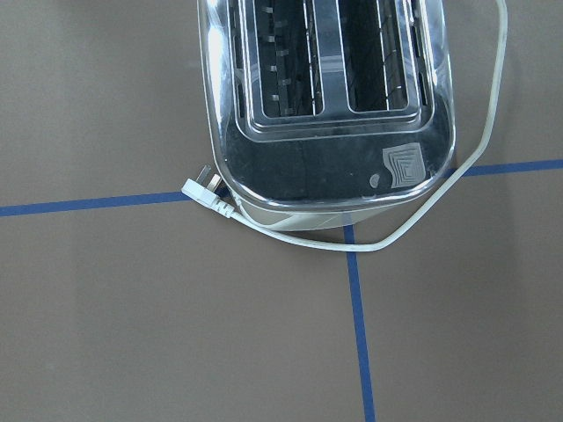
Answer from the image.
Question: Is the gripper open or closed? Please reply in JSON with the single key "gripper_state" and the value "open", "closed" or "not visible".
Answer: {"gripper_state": "not visible"}

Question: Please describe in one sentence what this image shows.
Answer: A shiny silver toaster with two slots rests on a grey surface marked with blue lines, with its white power cord and plug lying beside it.

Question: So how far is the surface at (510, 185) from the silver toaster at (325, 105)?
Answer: I'd say 0.291 m.

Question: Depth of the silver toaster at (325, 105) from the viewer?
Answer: The silver toaster at (325, 105) sits about 0.250 m away.

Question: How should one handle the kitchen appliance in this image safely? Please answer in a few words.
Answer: Grip its sides, avoiding the slots and cord.

